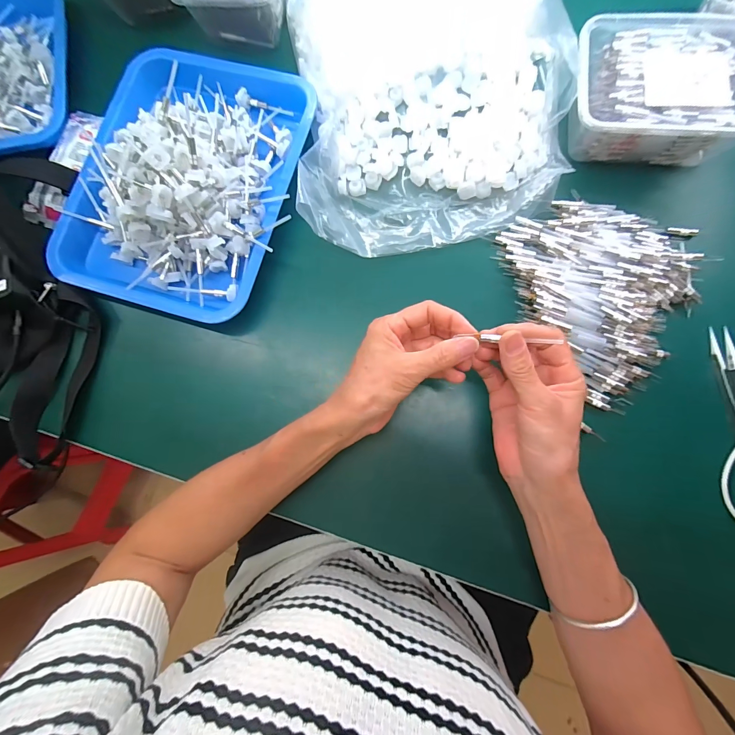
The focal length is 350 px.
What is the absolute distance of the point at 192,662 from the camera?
0.239 m

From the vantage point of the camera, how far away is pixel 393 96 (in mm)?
389

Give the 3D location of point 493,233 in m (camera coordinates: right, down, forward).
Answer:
(0.129, -0.137, 0.356)

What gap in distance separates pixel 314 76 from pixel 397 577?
1.790ft

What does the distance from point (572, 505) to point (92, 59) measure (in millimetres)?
733

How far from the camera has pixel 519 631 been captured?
42.0 cm

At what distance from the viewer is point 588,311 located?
31.9 centimetres

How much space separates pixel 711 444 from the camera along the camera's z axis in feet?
1.035

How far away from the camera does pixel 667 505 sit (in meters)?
0.314

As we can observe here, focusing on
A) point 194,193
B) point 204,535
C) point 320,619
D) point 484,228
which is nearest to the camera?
point 320,619

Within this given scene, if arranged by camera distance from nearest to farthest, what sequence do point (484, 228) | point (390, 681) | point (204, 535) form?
point (390, 681)
point (204, 535)
point (484, 228)

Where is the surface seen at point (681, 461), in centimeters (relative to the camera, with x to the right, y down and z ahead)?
(28.6, 8.5, 31.7)

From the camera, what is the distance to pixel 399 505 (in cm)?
33.1

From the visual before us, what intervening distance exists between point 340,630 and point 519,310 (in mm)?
310

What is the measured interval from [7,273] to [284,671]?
1.420ft

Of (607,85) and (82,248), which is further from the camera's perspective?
(82,248)

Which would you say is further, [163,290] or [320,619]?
[163,290]

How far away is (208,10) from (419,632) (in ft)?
2.162

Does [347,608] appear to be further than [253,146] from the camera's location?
No

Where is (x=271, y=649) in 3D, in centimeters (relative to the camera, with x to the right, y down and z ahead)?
(-6.3, 18.5, 22.9)

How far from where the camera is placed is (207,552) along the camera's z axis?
0.957 feet

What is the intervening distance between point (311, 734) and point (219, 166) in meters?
0.449

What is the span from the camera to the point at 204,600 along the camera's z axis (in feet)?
1.500
